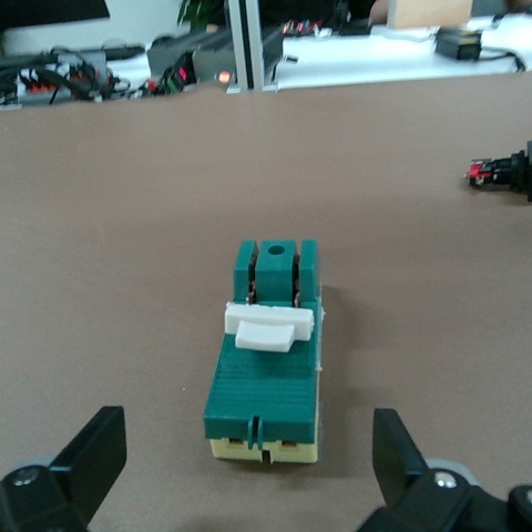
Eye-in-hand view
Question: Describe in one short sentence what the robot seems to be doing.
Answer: The gripper seems to be approaching a green switch-like device on the table, perhaps to grasp or operate it.

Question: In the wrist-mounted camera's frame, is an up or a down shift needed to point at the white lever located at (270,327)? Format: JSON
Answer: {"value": "up"}

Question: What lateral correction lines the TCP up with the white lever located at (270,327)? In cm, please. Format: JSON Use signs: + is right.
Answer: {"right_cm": 0.8}

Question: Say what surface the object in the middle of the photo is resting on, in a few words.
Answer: A brown tabletop

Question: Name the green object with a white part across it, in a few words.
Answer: An electrical knife switch or similar device

